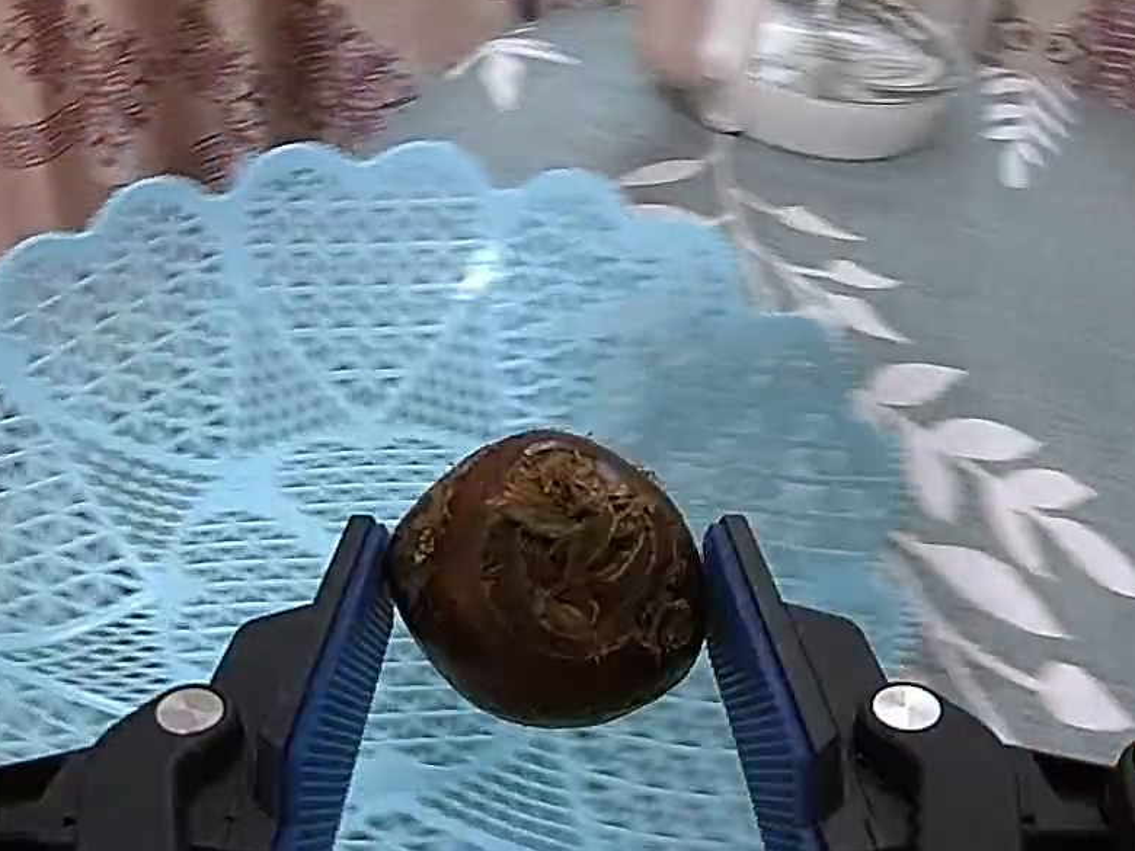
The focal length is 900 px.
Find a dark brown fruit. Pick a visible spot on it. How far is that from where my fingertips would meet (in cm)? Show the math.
Where the fingertips would meet: at (539, 552), depth ≈ 13.1 cm
Dark brown fruit: at (546, 575), depth ≈ 10.7 cm
Forward = object depth - fingertip depth = 10.7 - 13.1 = -2.4 cm
Right of the fingertips ≈ 0.1 cm
Down from the fingertips ≈ -0.3 cm
Distance = √(forward² + right² + down²) = √((-2.4)² + 0.1² + (-0.3)²) = 2.4 cm
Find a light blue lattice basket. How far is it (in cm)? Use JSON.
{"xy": [125, 470], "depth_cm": 19.9}
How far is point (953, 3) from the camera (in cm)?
40.0
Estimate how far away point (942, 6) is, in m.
0.40
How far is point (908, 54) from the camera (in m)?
0.40
